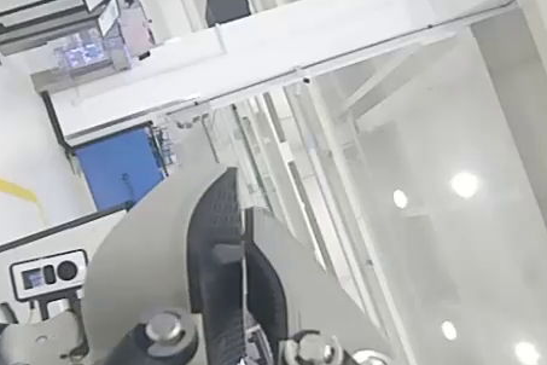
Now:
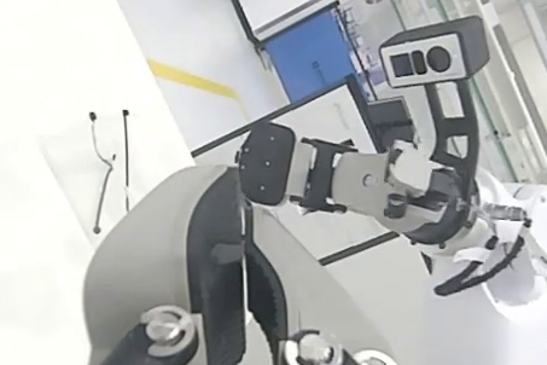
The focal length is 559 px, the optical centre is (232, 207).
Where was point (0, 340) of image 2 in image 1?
out of view
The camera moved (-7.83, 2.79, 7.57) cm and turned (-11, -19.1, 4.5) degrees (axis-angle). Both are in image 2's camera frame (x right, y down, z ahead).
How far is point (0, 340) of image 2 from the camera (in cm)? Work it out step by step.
In image 1: out of view, so can't triangulate
Depth ≈ 28.8 cm
